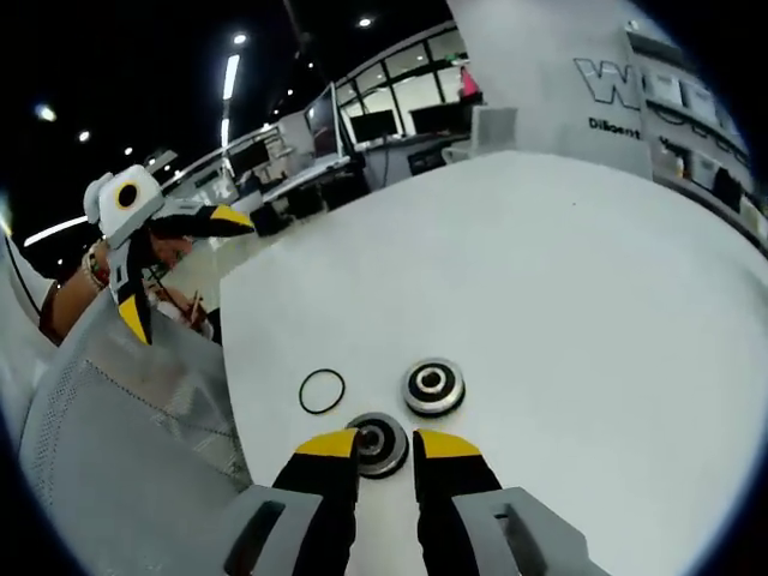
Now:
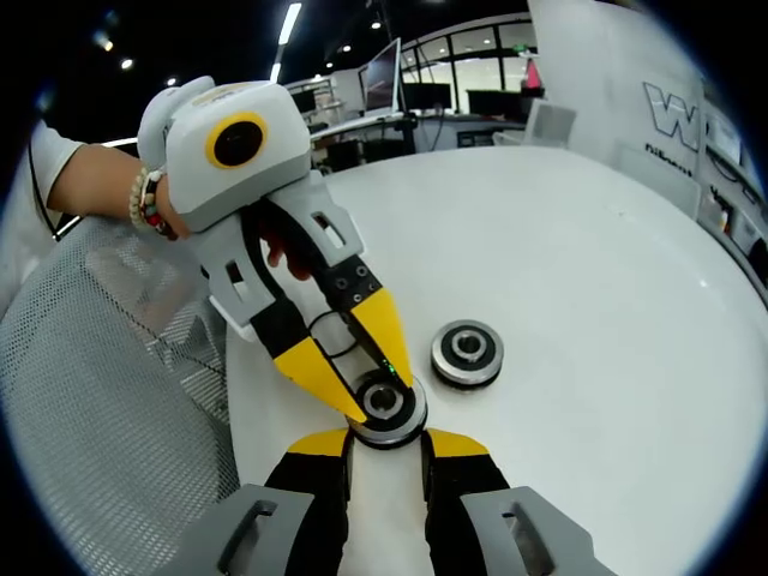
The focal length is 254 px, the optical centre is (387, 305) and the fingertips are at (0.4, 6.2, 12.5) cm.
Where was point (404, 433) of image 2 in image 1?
[391, 464]
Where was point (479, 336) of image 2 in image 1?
[439, 371]
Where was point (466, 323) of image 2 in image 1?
[426, 362]
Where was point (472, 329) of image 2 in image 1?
[432, 366]
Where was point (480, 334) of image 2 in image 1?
[440, 368]
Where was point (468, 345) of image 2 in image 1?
[431, 380]
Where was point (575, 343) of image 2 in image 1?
[534, 351]
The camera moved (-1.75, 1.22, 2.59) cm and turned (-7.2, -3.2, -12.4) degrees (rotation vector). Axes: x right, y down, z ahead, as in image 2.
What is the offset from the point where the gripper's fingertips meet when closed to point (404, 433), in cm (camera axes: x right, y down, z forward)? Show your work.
Match in image 1: (391, 464)
Lens distortion: too large to triangulate
Depth ≈ 10.7 cm
Right of the camera ≈ 0.8 cm
Down from the camera ≈ 6.0 cm
Offset = (right, down, depth) - fingertips = (0.8, 6.0, 10.7) - (0.4, 6.2, 12.5) = (0.4, -0.2, -1.8) cm
Between the fingers? yes
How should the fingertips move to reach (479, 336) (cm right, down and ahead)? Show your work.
Match in image 1: (439, 371)
Lens distortion: too large to triangulate
Depth ≈ 13.4 cm
Right of the camera ≈ 5.1 cm
Down from the camera ≈ 1.7 cm
Offset = (right, down, depth) - fingertips = (5.1, 1.7, 13.4) - (0.4, 6.2, 12.5) = (4.7, -4.5, 0.9) cm
Between the fingers? no
